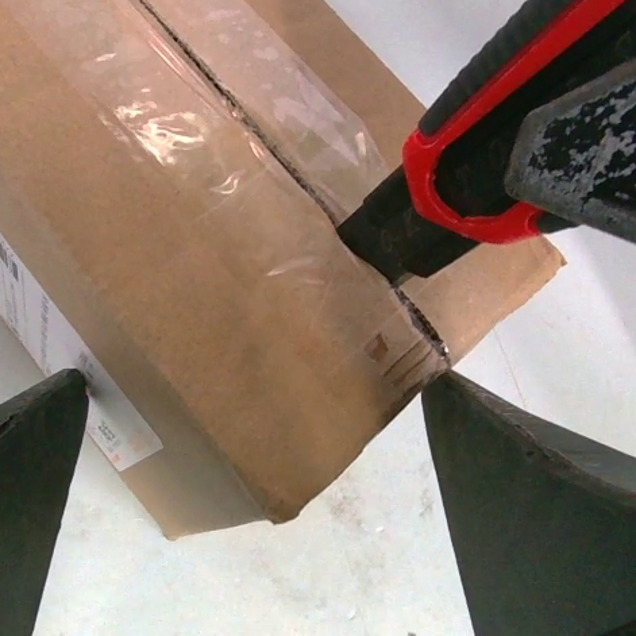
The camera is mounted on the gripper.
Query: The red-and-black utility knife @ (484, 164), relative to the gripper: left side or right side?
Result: right
